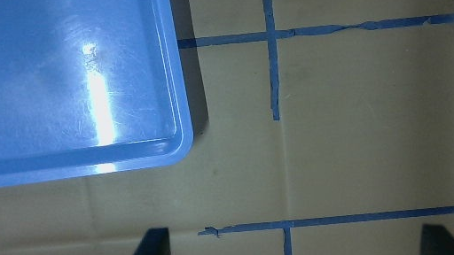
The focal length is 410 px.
Is 460 millimeters more than the distance from the fingertips to the tray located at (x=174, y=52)? yes
